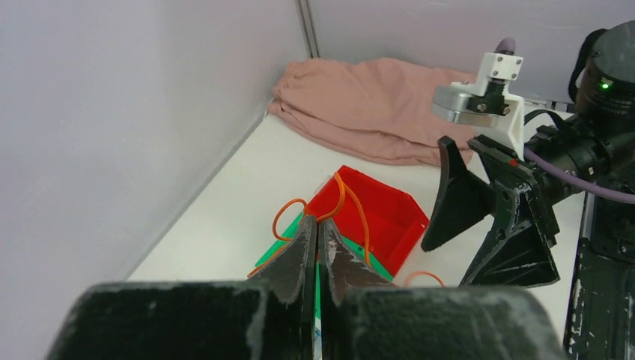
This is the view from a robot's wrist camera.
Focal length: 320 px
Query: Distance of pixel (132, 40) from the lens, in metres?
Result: Approximately 0.534 metres
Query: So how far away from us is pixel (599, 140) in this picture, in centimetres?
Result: Approximately 24.8 centimetres
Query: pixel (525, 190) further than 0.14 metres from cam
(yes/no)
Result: Yes
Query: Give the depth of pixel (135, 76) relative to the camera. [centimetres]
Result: Approximately 55.6 centimetres
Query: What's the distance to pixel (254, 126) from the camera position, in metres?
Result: Approximately 0.837 metres
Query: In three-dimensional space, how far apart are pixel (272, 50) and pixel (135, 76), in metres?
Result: Approximately 0.379 metres
